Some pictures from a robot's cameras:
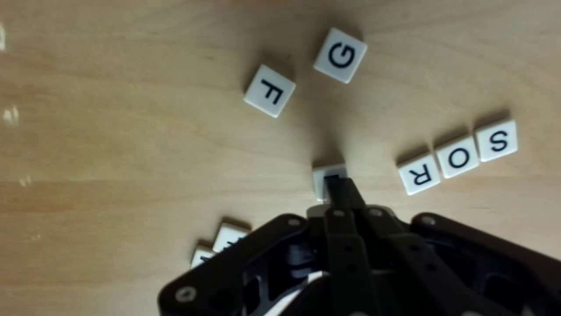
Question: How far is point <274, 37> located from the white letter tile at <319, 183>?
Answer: Approximately 77 millimeters.

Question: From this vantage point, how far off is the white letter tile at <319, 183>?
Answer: Approximately 173 millimeters.

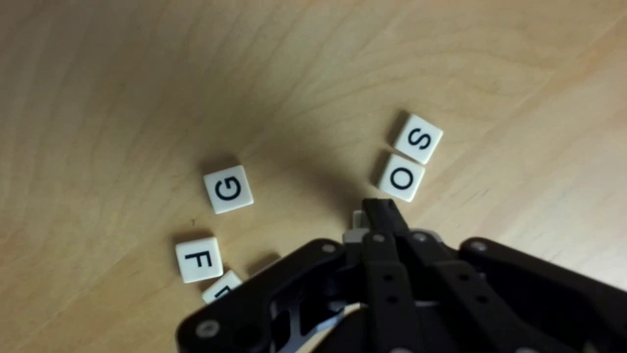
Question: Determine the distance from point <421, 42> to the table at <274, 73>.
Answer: Approximately 71 millimeters.

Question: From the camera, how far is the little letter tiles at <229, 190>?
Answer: Approximately 164 millimeters.

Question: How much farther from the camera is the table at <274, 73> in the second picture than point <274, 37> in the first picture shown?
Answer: 22 millimeters.

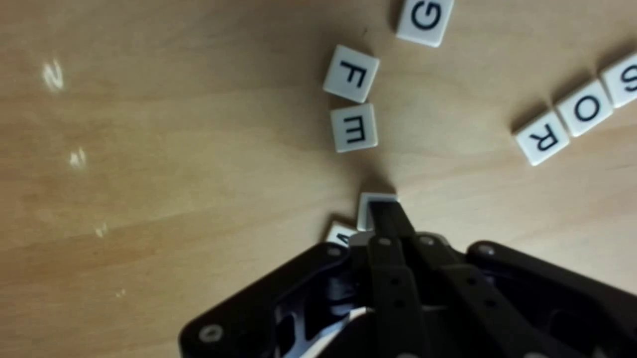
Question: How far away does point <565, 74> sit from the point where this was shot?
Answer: Approximately 156 millimeters.

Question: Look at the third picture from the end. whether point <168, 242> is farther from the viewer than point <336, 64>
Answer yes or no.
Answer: Yes.

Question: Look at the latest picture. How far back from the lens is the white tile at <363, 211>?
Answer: Approximately 175 millimeters.

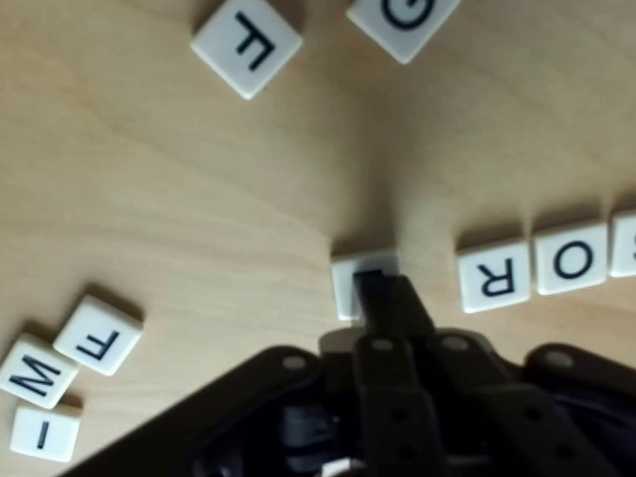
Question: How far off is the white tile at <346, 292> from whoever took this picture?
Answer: Approximately 175 millimeters.

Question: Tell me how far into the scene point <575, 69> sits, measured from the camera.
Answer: Approximately 157 millimeters.

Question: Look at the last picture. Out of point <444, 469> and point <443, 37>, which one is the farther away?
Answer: Point <443, 37>.

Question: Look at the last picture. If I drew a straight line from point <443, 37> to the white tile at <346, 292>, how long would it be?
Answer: Approximately 70 millimeters.

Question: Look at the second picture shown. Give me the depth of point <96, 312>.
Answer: Approximately 168 millimeters.

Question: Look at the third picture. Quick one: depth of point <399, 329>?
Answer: Approximately 78 millimeters.

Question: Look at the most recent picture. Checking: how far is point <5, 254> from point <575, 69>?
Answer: Approximately 150 millimeters.

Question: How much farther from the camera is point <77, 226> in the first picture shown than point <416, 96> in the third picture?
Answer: 25 millimeters.

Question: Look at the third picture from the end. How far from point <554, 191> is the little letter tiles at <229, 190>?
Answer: Approximately 165 millimeters.

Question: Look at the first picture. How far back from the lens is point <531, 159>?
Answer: Approximately 172 millimeters.

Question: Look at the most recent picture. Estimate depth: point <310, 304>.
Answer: Approximately 177 millimeters.

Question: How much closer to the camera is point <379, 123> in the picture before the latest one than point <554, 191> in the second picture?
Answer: 26 millimeters.

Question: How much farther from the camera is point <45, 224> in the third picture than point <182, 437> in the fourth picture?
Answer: 74 millimeters.

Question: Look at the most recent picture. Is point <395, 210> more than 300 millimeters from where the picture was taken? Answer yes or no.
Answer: No.

